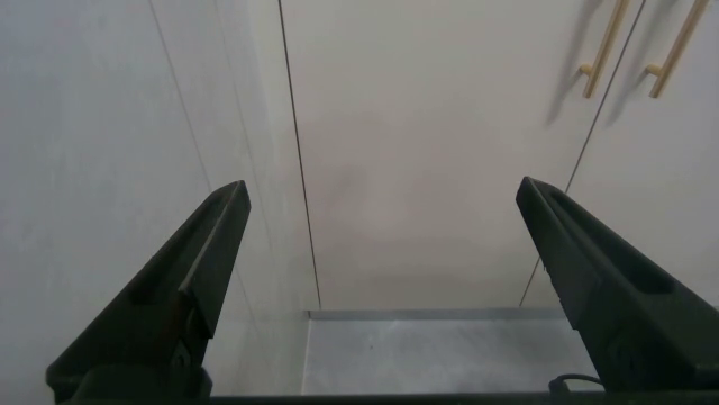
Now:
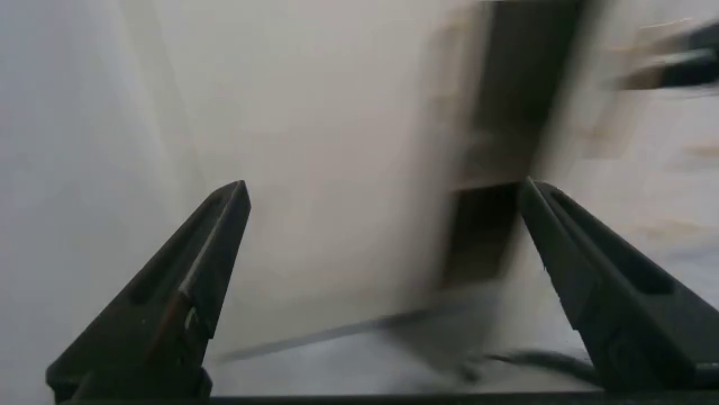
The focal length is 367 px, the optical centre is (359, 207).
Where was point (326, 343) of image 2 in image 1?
[407, 325]
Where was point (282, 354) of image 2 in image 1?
[362, 326]
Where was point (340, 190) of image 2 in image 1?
[453, 168]
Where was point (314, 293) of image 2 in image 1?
[404, 271]
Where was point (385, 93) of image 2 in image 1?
[524, 64]
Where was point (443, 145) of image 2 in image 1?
[581, 132]
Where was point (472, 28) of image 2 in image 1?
out of view
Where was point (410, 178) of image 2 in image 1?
[533, 165]
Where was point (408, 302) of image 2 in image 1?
[502, 301]
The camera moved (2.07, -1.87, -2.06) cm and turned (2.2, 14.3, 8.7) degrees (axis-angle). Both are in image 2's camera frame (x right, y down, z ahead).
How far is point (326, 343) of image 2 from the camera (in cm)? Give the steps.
In image 1: (407, 325)
Lens distortion: small
With the camera's turn undone = (407, 325) rotated by (-2.2, -14.3, -8.7) degrees = (334, 338)
Shift in x = 334 - 326 = 8 px, too small to triangulate
Depth ≈ 80.4 cm
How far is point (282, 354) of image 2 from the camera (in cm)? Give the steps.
In image 1: (362, 326)
Lens distortion: small
With the camera's turn undone = (362, 326) rotated by (-2.2, -14.3, -8.7) degrees = (289, 350)
Shift in x = 289 - 282 = 7 px, too small to triangulate
Depth ≈ 78.0 cm
